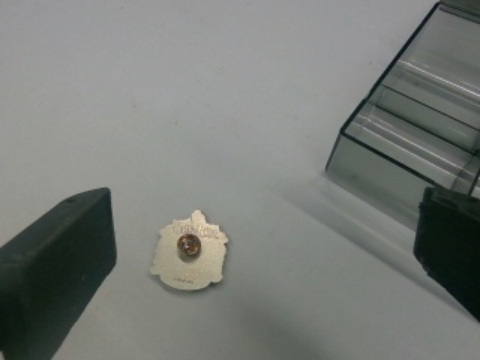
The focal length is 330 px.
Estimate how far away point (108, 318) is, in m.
0.145
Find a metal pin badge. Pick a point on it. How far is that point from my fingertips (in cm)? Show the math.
Where the fingertips would meet: at (259, 198), depth ≈ 11.2 cm
Metal pin badge: at (191, 251), depth ≈ 15.6 cm
Ahead = object depth - fingertip depth = 15.6 - 11.2 = 4.4 cm
Right of the fingertips ≈ -2.9 cm
Down from the fingertips ≈ 2.8 cm
Distance = √(ahead² + right² + down²) = √(4.4² + (-2.9)² + 2.8²) = 6.0 cm
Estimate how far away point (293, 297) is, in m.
0.150
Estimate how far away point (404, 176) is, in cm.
13.7
